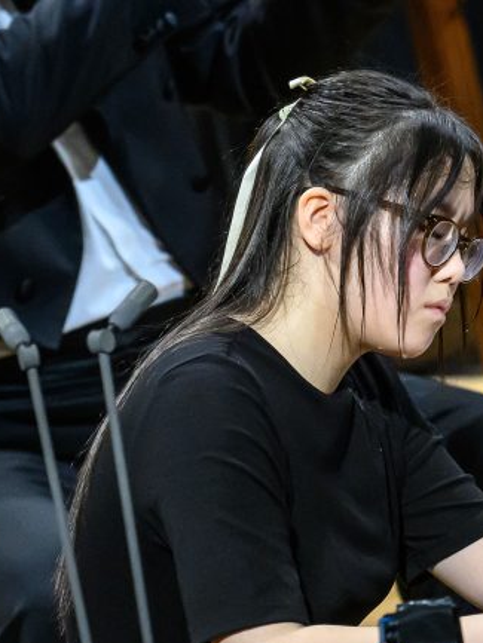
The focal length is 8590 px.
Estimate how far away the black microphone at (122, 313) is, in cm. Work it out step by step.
Edge pixels: (155, 286), (91, 352)
True size across the view ≈ 7.5 cm
Size in pixels = sqrt((155 - 91)^2 + (352 - 286)^2) = 92 px
Distance = focal length * true size / size in pixels = 8590 * 7.5 / 92 = 700.3 cm
